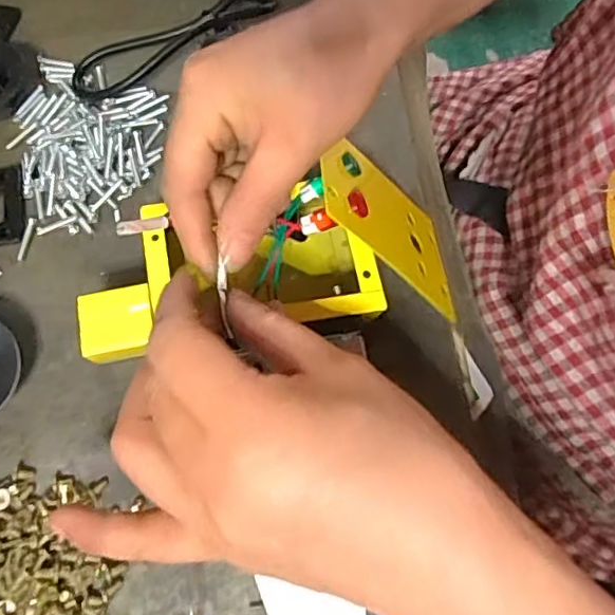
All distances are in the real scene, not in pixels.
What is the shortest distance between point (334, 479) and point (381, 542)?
0.073 ft

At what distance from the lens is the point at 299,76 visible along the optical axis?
212 millimetres

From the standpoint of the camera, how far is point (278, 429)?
18.1 centimetres

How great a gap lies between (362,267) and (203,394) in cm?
10.9

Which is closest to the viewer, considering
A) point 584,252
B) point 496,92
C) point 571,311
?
point 584,252

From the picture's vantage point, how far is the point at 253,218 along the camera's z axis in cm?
23.0

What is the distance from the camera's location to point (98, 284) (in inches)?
11.90

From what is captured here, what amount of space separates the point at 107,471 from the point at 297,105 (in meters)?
0.182

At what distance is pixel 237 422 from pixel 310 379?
31 millimetres

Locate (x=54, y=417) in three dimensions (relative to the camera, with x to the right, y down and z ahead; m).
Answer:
(-0.117, 0.048, 0.291)

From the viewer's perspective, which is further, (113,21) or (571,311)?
(113,21)

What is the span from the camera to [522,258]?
0.308 meters

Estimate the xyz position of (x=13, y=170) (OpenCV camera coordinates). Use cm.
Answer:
(-15.8, -7.2, 30.9)

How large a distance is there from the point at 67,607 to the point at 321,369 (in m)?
0.154

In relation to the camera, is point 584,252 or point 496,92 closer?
point 584,252

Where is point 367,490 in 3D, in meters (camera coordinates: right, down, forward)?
(0.015, 0.047, 0.185)

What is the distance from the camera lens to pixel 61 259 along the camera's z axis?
30.3 centimetres

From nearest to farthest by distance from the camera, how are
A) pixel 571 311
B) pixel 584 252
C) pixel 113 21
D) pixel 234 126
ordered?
pixel 234 126
pixel 584 252
pixel 571 311
pixel 113 21

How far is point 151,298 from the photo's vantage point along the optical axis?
0.264 meters

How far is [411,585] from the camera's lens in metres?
0.197

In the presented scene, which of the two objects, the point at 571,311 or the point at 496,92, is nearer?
the point at 571,311

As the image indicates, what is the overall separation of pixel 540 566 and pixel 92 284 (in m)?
0.214
